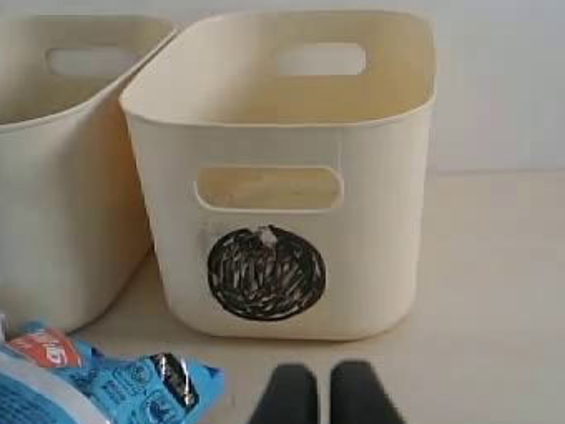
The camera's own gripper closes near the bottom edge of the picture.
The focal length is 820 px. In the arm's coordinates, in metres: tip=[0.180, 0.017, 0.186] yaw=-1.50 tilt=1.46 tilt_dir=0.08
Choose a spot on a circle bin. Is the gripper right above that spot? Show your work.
Circle bin: pixel (258, 130)
Spot straight below the gripper: below the picture
Offset right in the picture ≈ -0.034 m
Offset up in the picture ≈ 0.290 m
Picture right, in the arm's axes = (cos(yaw), sin(yaw)) = (cos(-1.50), sin(-1.50)) = (0.071, -0.997)
Picture up, in the arm's axes = (-sin(yaw), cos(yaw)) = (0.997, 0.071)
Move = offset right × picture right + offset up × picture up = -0.034 × (0.071, -0.997) + 0.290 × (0.997, 0.071) = (0.287, 0.054) m
Goal = tip + move = (0.180, 0.017) + (0.287, 0.054) = (0.467, 0.071) m
Length of the move = √(0.287² + 0.054²) = 0.292 m
Lined up (within 0.02 m)? 0.292 ≥ 0.02, so no
